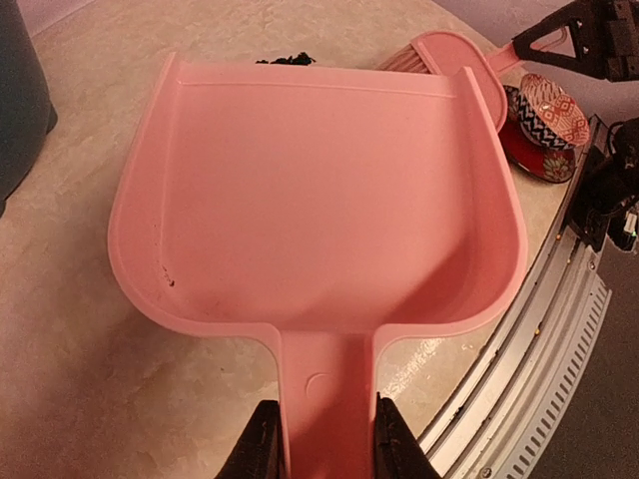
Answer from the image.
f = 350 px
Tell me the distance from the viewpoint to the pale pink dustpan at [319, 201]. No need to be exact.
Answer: 134 millimeters
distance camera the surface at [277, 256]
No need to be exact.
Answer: 126 millimeters
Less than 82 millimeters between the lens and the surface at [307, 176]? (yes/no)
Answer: no
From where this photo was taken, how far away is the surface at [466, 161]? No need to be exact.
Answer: 139 millimeters
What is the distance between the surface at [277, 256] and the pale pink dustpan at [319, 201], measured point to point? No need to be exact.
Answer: 27 millimeters
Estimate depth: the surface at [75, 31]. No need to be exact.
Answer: 356 millimeters
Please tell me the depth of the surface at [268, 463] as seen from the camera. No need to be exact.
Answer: 67 millimeters
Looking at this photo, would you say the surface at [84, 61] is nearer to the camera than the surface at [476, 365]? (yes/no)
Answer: no
